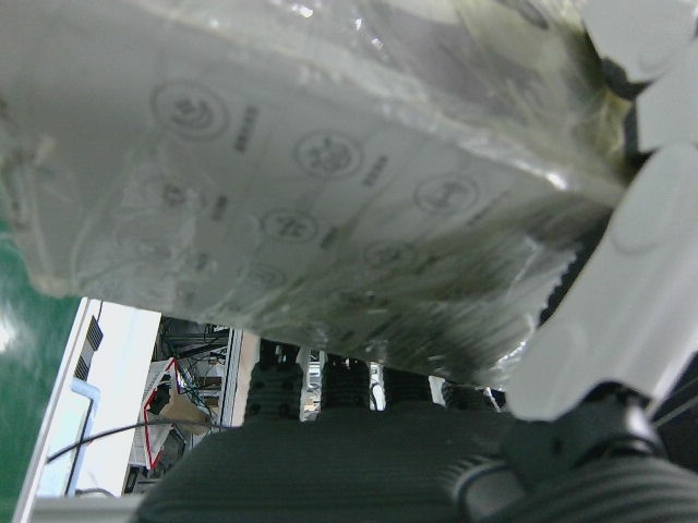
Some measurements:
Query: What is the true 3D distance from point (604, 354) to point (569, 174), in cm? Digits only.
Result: 2.9
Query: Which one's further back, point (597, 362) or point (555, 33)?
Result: point (555, 33)
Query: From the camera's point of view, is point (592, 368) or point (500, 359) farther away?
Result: point (500, 359)
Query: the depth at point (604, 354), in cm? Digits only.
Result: 6.7
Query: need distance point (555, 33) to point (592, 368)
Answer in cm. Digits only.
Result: 6.3
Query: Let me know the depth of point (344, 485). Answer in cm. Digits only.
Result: 7.9
